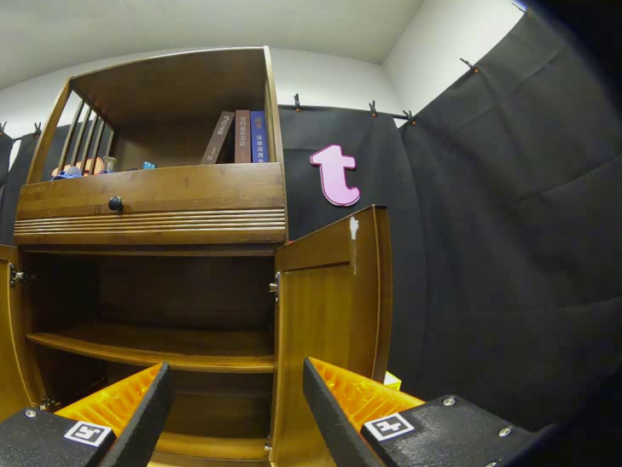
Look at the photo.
(1) In this image, is the spot at pixel (194,92) over 2000 mm away from the camera? Return a boolean.
Solution: false
(2) Of the spot at pixel (155,176) and the spot at pixel (406,286), is the latter farther from the camera? Return a boolean.
Solution: true
(3) the spot at pixel (280,351) or the spot at pixel (41,76) nearer to camera
Reply in plain English.
Solution: Going with the spot at pixel (280,351).
(4) What is the direct line distance between the spot at pixel (114,143) and the spot at pixel (280,351)? Reply in plain English.
Solution: 965 mm
(5) what depth is the spot at pixel (137,265) at
Reply in plain English.
Solution: I'd estimate 742 mm.
(6) What's the depth of the spot at pixel (114,143) in this frame? Reply in plain English.
Solution: Depth: 766 mm.
